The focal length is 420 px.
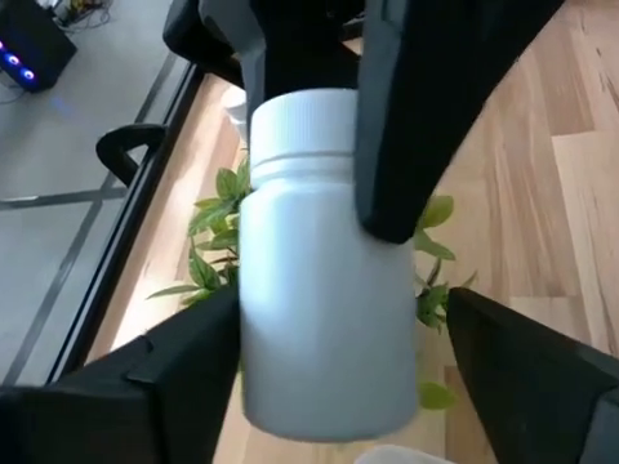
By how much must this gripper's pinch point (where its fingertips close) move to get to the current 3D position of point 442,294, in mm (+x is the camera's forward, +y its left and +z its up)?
(97, -55, -11)

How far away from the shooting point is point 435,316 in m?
0.208

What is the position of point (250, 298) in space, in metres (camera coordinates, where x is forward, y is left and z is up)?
(0.090, 0.013, -0.014)

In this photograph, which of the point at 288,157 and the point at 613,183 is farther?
the point at 613,183

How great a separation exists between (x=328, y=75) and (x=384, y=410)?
0.101 m

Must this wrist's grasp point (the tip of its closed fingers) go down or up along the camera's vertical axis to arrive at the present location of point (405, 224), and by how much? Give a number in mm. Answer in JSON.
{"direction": "up", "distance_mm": 21}

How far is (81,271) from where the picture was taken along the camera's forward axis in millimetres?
1849

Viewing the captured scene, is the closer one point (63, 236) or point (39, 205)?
point (63, 236)

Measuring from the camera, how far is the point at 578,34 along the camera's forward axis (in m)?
0.388

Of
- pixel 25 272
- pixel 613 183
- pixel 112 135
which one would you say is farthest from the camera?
pixel 25 272

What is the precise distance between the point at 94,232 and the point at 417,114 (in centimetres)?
214.4

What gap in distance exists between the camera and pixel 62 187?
2.285m

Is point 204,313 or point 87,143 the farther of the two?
point 87,143

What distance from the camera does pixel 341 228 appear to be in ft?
0.272

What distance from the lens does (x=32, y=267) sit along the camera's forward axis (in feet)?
6.554

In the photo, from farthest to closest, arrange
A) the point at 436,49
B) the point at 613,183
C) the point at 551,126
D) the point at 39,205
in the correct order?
the point at 39,205 > the point at 551,126 > the point at 613,183 > the point at 436,49

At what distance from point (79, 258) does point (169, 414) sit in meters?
2.107

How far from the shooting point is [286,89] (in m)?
0.123

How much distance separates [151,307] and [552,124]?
0.392 m

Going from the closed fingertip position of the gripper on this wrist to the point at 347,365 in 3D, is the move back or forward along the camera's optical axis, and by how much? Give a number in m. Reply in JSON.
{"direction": "back", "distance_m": 0.027}

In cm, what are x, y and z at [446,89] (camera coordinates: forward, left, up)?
(8.1, -2.7, 2.8)

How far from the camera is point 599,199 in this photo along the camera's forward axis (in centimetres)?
29.8

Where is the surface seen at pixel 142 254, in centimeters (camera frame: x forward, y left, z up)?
(44.0, 17.5, -2.4)

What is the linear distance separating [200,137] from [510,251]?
1.227 feet

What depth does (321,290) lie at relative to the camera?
0.082 m

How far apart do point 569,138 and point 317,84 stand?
0.291 m

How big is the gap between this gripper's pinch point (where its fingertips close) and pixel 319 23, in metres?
0.093
